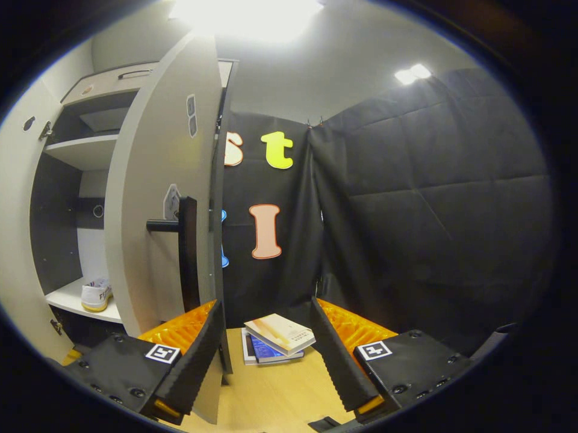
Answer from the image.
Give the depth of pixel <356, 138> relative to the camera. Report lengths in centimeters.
Somewhere near 79.7cm.
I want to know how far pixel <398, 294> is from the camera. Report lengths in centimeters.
Around 57.8cm.
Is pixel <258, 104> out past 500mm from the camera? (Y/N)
Y
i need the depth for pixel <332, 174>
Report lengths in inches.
Close to 38.1in.
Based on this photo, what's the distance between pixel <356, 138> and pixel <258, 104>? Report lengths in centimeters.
Straight line: 71.2cm.
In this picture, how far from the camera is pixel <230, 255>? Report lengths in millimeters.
It's 941mm away.
